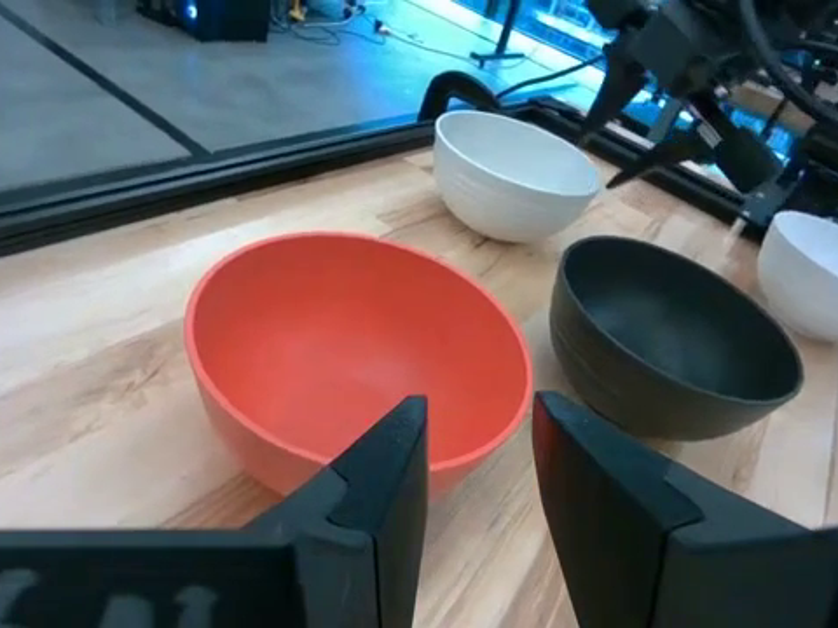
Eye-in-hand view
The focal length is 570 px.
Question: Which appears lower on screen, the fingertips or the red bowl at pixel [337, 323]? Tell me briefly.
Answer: In the picture, the fingertips appear lower than the red bowl at pixel [337, 323].

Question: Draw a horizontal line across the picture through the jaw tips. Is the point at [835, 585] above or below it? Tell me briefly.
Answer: The point at [835, 585] appears below the jaw tips in the picture.

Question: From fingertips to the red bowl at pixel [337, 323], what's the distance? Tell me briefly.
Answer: Distance is 21 cm.

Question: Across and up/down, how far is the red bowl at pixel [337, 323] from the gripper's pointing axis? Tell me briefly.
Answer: Move 6 cm to the left and 5 cm down.

